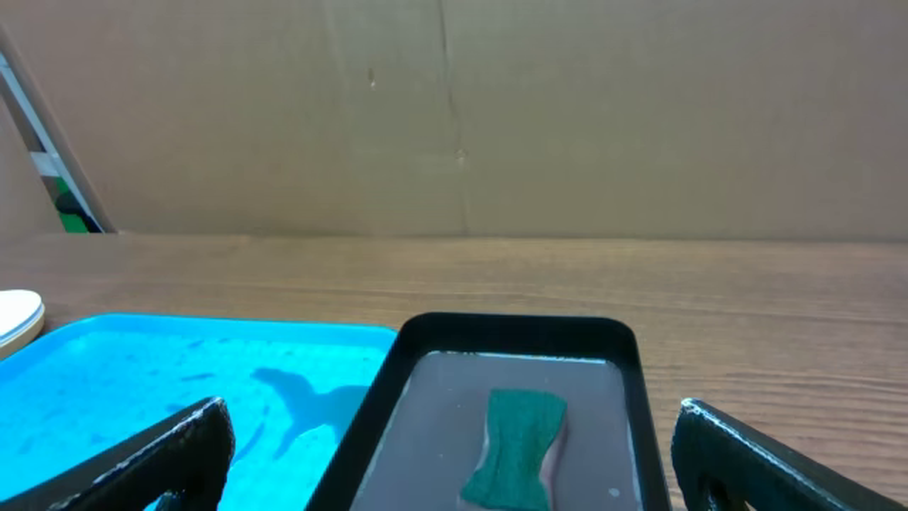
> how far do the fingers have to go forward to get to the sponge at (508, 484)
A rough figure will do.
5 in
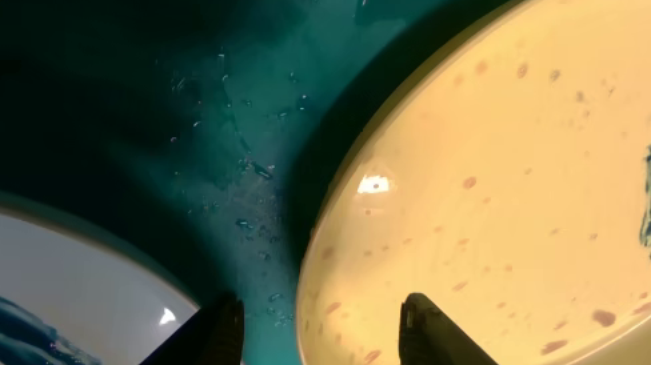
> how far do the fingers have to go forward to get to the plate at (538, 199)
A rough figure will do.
2 in
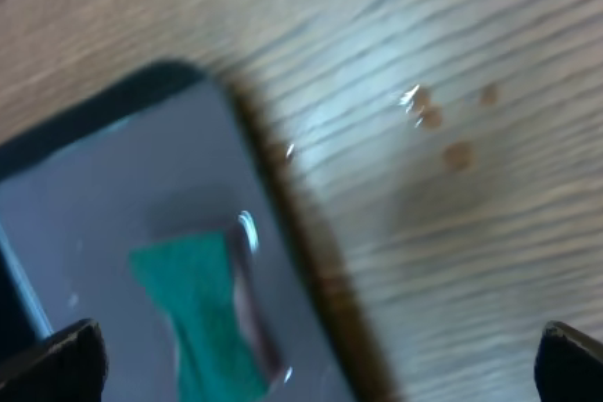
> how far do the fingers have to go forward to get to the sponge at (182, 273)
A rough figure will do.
5 in
